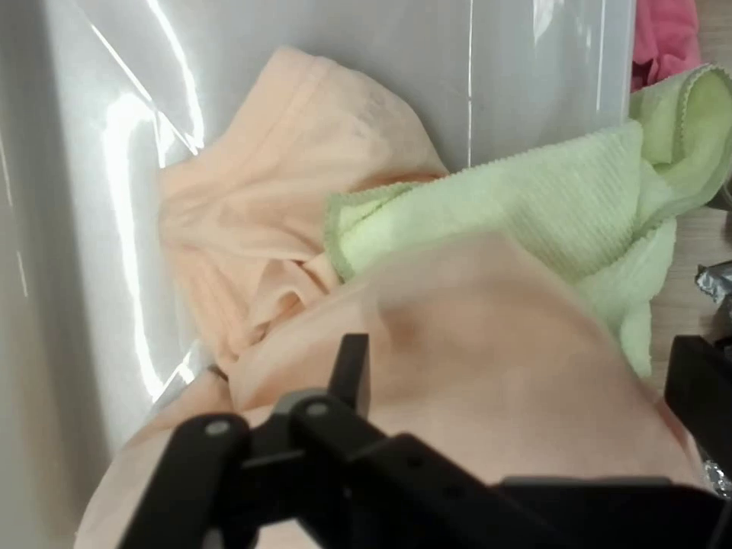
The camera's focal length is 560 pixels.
Q: Which is further into the scene, pixel (340, 210) or the peach cloth at pixel (291, 175)?
A: The peach cloth at pixel (291, 175)
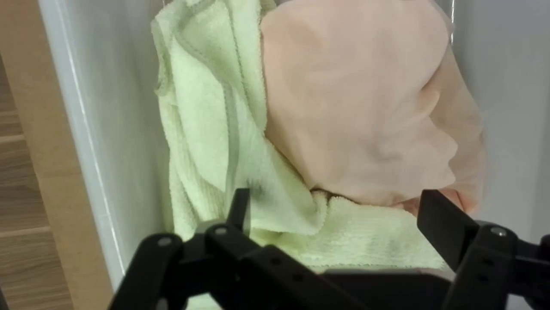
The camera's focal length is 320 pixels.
Q: Which is further into the scene, the pale green garment at pixel (200, 129) or pixel (58, 125)?
A: Pixel (58, 125)
